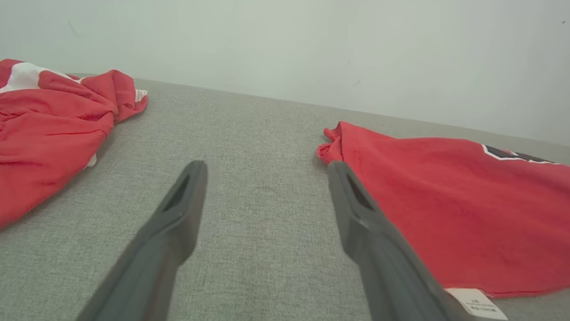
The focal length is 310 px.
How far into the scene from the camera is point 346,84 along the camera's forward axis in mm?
672

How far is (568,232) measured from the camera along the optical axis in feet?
0.851

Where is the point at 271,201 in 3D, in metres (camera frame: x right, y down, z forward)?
(-0.011, 0.035, 0.263)

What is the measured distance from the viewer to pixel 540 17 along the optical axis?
62.8 centimetres

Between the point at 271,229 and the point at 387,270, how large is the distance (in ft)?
0.567

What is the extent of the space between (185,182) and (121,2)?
623mm

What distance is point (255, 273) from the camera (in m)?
0.208

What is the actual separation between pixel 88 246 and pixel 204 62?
50.3 cm

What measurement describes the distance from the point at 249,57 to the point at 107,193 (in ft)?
1.522

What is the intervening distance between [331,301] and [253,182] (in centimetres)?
12.0

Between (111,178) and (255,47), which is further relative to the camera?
(255,47)

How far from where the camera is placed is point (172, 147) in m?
0.300

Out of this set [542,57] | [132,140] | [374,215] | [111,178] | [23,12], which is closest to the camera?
[374,215]

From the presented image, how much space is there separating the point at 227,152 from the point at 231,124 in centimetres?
6.2

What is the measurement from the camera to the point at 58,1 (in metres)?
0.538

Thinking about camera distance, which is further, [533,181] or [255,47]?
[255,47]

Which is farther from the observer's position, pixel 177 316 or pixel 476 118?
pixel 476 118

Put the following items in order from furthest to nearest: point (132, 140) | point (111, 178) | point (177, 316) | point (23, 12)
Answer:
point (23, 12)
point (132, 140)
point (111, 178)
point (177, 316)

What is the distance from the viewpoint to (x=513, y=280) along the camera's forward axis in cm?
24.0

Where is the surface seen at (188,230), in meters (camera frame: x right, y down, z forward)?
(-0.027, 0.019, 0.082)

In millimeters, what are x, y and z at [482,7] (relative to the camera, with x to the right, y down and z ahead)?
(384, -297, 610)

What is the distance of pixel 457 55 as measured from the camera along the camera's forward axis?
656mm

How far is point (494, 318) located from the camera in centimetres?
22.1
